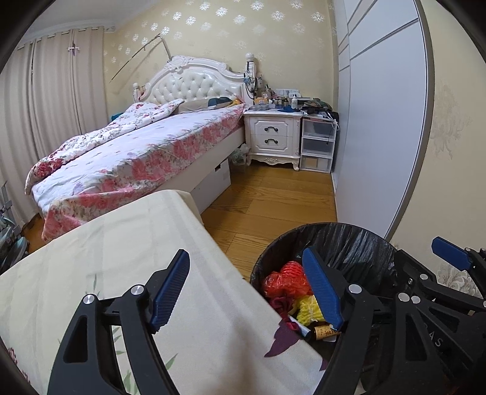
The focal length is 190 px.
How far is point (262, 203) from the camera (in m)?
1.35
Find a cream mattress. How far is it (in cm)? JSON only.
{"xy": [216, 338], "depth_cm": 12.3}
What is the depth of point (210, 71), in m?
1.72
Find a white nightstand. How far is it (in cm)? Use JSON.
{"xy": [272, 132], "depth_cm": 160.5}
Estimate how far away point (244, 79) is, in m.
1.68
